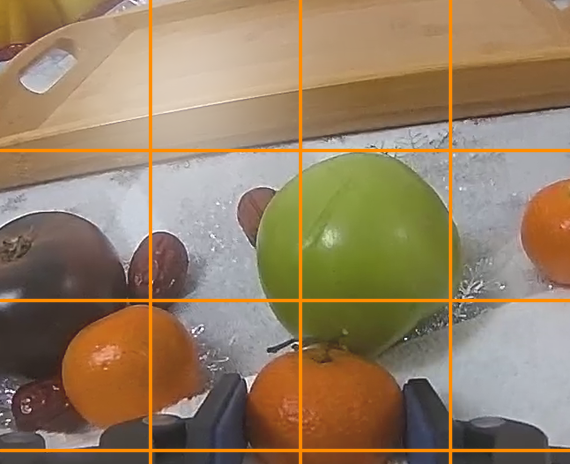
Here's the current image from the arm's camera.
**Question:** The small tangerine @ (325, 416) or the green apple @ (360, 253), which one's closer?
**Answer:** That's the small tangerine.

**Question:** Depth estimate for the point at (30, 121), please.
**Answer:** 366 millimetres.

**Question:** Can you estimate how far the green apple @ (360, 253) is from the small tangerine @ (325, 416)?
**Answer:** 46 millimetres

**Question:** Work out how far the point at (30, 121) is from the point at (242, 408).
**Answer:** 291 millimetres

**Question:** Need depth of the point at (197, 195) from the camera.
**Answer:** Looks like 280 millimetres.

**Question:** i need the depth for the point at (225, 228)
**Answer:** Estimated at 254 millimetres.

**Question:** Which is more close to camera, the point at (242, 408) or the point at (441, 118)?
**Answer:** Looks like the point at (242, 408).

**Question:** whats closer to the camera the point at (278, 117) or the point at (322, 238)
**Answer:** I'd say the point at (322, 238).

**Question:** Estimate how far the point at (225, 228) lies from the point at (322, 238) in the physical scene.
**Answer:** About 96 millimetres.

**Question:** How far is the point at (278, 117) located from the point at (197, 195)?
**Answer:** Roughly 49 millimetres in a straight line.

